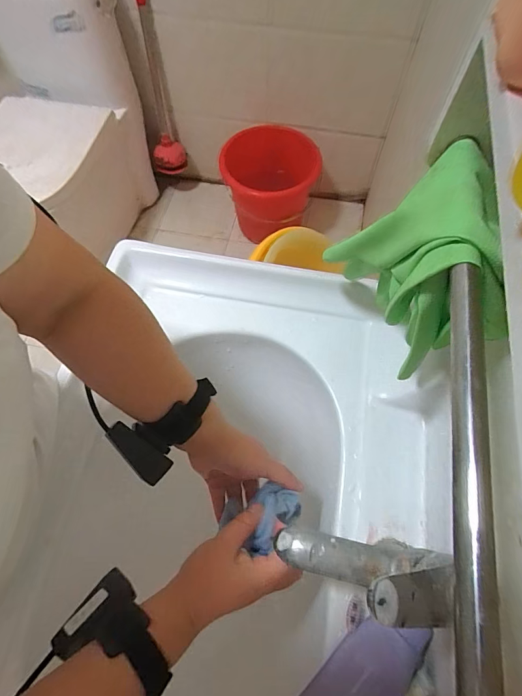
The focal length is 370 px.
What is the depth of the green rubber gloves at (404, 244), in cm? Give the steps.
Endpoints: (411, 189), (503, 338)
Real size ≈ 15.4 cm
Size in pixels = √((503 - 411)² + (338 - 189)²) = 175 px
Depth = focal length · real size / size in pixels = 370 · 15.4 / 175 = 32.6 cm
